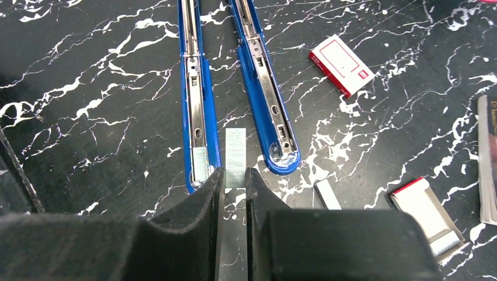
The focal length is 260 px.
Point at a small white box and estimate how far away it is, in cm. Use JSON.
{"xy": [342, 67], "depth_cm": 28.5}
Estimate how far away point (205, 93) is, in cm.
27.0
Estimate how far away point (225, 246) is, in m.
0.243
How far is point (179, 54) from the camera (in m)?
0.290
